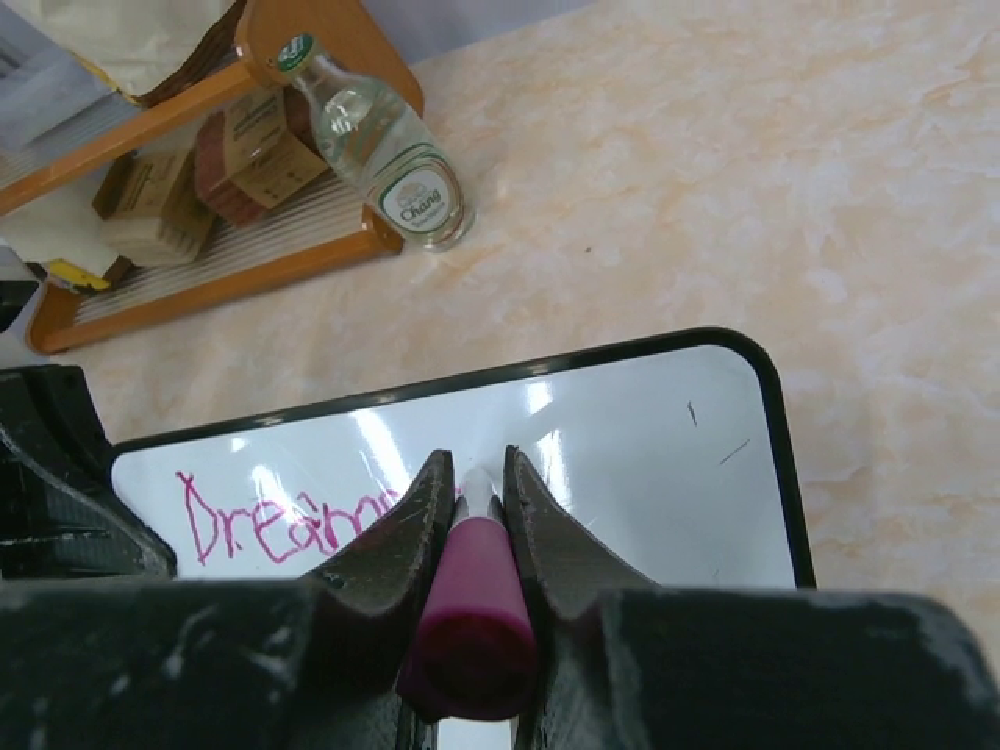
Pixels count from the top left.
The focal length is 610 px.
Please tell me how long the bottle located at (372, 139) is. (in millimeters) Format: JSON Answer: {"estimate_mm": 164}
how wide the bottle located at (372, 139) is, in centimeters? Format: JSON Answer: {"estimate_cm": 6}
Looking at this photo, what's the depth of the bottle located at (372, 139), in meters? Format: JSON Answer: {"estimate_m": 0.38}
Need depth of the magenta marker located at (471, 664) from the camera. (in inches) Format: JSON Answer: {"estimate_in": 3}
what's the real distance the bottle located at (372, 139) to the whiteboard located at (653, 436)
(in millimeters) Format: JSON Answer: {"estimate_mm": 283}
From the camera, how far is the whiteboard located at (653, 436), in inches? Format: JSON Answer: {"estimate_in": 8}
